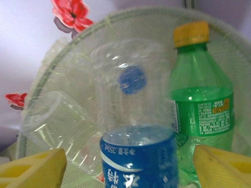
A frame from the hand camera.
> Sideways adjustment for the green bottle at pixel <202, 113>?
Right by 62 mm
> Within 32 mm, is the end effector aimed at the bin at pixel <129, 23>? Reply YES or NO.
NO
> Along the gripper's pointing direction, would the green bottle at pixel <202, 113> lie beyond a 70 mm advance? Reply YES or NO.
NO
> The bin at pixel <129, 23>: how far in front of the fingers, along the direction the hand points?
146 mm
